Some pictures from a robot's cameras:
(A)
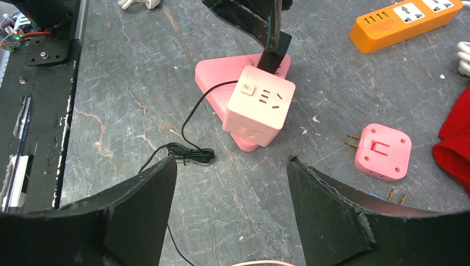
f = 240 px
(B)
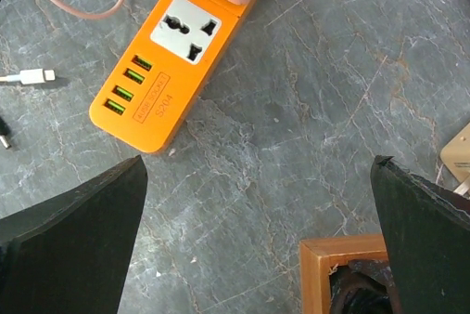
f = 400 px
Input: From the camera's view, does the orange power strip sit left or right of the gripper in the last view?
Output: left
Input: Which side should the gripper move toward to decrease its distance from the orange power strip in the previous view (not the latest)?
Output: right
